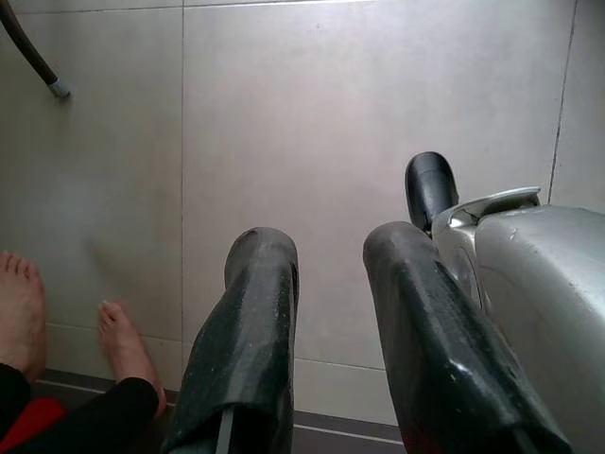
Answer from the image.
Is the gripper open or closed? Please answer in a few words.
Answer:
It is open.
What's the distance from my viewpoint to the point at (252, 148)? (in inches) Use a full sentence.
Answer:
The distance from the camera to the point at (252, 148) is 25.2 inches.
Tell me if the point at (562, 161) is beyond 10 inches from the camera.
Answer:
yes
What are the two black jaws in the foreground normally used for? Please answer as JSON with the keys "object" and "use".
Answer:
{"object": "black gripper jaws", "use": "grasping and holding objects"}
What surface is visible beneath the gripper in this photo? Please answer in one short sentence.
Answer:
The surface is a floor of large grey tiles.
